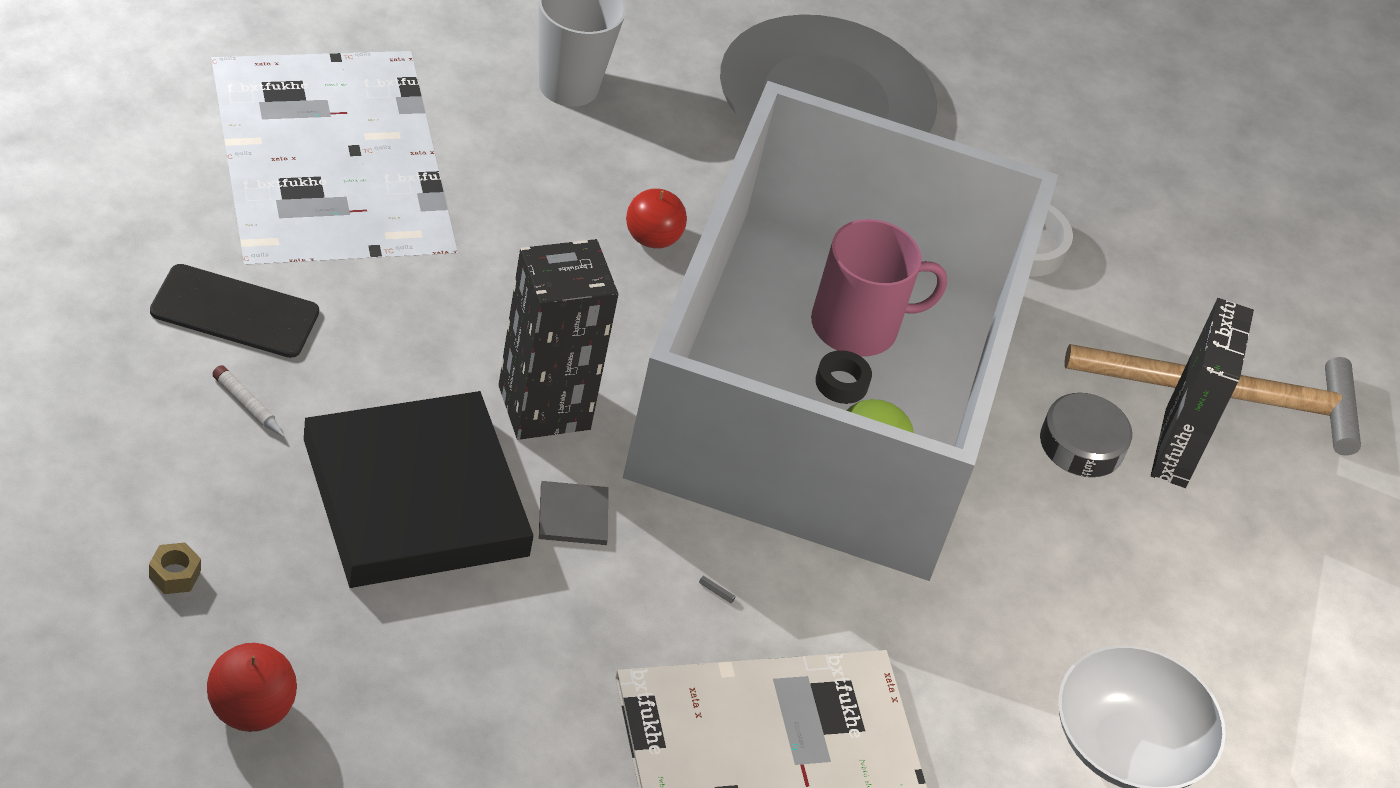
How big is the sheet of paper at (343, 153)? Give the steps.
Actual size ≈ 20.9 cm
Endpoints: (228, 160), (433, 149)
Size in the image = √((433 − 228)² + (160 − 149)²) = 205 px
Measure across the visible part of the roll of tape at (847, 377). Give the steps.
Actual size ≈ 5.1 cm
Endpoints: (818, 368), (868, 385)
Size in the image = √((868 − 818)² + (385 − 368)²) = 53 px
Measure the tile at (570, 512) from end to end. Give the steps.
Actual size ≈ 6.1 cm
Endpoints: (540, 509), (607, 516)
Size in the image = √((607 − 540)² + (516 − 509)²) = 67 px
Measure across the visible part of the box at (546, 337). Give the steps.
Actual size ≈ 9.5 cm
Endpoints: (507, 331), (607, 347)
Size in the image = √((607 − 507)² + (347 − 331)²) = 101 px
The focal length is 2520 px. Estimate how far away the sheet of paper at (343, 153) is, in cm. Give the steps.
Depth = focal length × actual size ÷ size in the image = 2520 × 20.9 ÷ 205 = 256.9 cm
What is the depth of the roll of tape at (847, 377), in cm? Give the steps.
Depth = focal length × actual size ÷ size in the image = 2520 × 5.1 ÷ 53 = 242.5 cm
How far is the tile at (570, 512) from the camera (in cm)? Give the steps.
Depth = focal length × actual size ÷ size in the image = 2520 × 6.1 ÷ 67 = 229.4 cm
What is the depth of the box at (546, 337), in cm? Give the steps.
Depth = focal length × actual size ÷ size in the image = 2520 × 9.5 ÷ 101 = 237.0 cm
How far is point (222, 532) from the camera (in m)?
2.226
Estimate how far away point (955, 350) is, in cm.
251.6
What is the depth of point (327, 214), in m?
2.500
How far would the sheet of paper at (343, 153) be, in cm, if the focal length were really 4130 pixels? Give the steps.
Depth = focal length × actual size ÷ size in the image = 4130 × 20.9 ÷ 205 = 421.1 cm
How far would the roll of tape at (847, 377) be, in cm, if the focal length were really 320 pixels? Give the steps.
Depth = focal length × actual size ÷ size in the image = 320 × 5.1 ÷ 53 = 30.8 cm
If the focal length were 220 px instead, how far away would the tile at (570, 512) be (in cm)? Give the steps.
Depth = focal length × actual size ÷ size in the image = 220 × 6.1 ÷ 67 = 20.0 cm
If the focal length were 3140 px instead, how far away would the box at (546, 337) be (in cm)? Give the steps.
Depth = focal length × actual size ÷ size in the image = 3140 × 9.5 ÷ 101 = 295.3 cm
